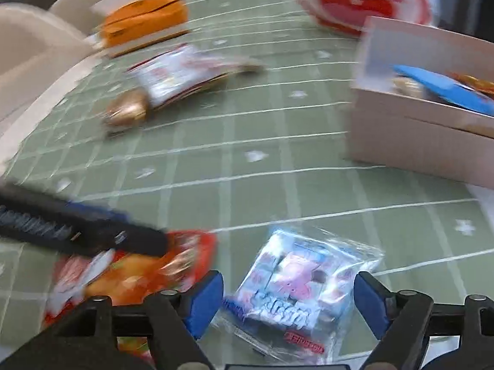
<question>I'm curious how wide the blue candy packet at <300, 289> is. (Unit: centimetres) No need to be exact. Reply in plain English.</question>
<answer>A gripper closing on the blue candy packet at <300, 289> needs an opening of about 6 cm.</answer>
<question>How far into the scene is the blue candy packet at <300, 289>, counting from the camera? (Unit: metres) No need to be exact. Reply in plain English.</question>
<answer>The range from the camera to the blue candy packet at <300, 289> is 0.17 m.</answer>
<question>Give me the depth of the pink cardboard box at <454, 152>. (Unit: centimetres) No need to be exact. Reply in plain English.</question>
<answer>In camera coordinates, the pink cardboard box at <454, 152> has a depth of 22 cm.</answer>
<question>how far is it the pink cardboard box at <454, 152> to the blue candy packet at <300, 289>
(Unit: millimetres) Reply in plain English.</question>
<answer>From the pink cardboard box at <454, 152> to the blue candy packet at <300, 289> it is 158 mm.</answer>
